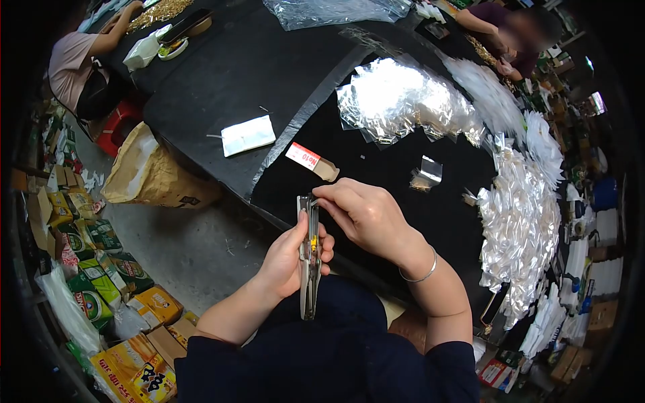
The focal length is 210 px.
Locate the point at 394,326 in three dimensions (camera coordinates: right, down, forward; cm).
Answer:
(34.5, 60.2, 86.8)

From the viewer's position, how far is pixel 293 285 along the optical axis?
0.888 ft

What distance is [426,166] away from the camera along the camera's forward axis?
34.7 cm

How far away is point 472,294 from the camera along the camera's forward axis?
0.40 m

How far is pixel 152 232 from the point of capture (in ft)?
2.79

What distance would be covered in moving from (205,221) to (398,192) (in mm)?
961

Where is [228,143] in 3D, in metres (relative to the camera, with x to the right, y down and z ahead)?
(-0.164, -0.108, 0.308)

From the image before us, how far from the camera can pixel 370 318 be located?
358 millimetres

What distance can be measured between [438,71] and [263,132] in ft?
1.70

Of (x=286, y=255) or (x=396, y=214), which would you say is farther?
(x=286, y=255)

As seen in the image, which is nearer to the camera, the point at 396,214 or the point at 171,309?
the point at 396,214

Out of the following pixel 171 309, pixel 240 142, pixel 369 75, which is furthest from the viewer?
pixel 171 309

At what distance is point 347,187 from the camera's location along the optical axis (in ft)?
0.73

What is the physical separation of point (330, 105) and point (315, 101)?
3.0 cm

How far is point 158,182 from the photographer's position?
0.50m

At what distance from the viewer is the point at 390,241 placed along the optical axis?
8.38 inches

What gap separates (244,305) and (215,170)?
0.728 feet

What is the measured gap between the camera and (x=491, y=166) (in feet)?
1.46

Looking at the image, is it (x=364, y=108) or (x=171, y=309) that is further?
(x=171, y=309)

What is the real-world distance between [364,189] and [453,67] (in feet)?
1.98

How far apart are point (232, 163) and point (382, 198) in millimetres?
252

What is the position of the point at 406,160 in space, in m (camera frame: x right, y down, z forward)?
(0.161, -0.092, 0.379)

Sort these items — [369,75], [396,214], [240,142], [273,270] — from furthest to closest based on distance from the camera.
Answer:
[369,75], [240,142], [273,270], [396,214]
